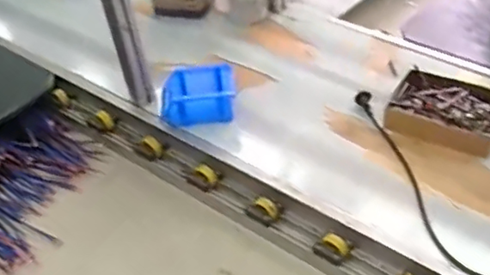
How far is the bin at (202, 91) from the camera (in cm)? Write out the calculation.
Opposite edges: (160, 94), (236, 94)
True size: about 15.0 cm
Size in the image = 236 - 160 = 76 px
Focal length: about 580 px
Distance = focal length * true size / size in the image = 580 * 15.0 / 76 = 114.5 cm
